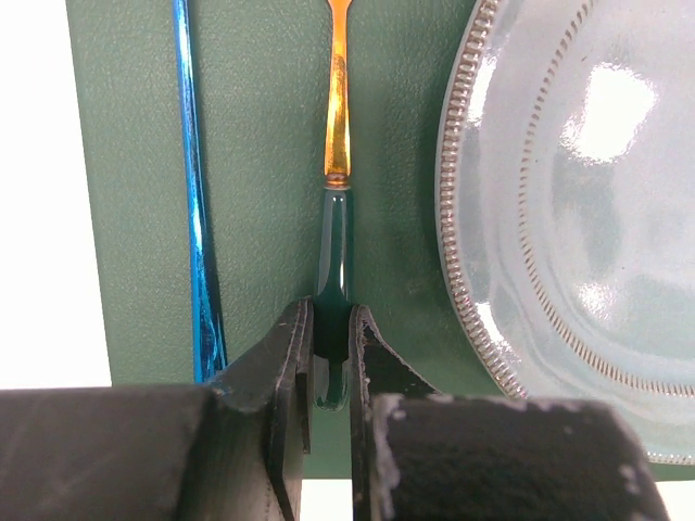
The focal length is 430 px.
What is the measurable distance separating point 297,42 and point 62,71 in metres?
0.070

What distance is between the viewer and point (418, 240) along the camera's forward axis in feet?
0.484

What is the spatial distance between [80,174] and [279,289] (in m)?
0.073

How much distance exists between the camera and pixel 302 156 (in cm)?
13.6

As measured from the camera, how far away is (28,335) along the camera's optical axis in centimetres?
15.0

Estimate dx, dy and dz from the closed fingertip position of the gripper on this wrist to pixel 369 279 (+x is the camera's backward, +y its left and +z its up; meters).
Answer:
(-0.001, -0.011, 0.011)

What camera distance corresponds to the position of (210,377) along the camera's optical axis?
15.6cm

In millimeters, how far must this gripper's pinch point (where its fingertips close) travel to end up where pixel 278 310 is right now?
22

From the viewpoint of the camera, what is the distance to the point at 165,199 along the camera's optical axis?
13.7 centimetres

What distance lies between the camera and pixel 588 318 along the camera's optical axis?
6.00 inches

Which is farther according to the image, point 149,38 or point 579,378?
point 579,378

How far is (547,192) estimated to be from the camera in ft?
0.450

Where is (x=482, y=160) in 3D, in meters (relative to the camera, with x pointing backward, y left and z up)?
(-0.124, -0.038, 0.031)

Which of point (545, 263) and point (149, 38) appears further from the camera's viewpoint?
point (545, 263)

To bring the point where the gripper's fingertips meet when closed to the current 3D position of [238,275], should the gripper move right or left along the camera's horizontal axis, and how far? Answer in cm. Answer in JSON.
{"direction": "left", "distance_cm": 3.5}

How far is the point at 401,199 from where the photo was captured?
143 millimetres

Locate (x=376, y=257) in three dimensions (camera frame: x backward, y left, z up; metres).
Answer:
(-0.149, -0.008, 0.002)

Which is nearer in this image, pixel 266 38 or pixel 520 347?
pixel 266 38

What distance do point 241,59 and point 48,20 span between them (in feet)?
0.179

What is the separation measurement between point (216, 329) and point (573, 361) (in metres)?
0.129

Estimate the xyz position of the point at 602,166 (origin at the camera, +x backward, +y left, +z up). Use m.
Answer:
(-0.137, -0.081, 0.032)

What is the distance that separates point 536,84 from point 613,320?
90 mm

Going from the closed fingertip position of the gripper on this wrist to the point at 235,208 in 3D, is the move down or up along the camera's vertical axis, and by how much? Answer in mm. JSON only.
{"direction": "up", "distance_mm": 35}

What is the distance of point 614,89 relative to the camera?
12.9cm

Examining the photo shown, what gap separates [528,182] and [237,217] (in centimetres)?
9.5
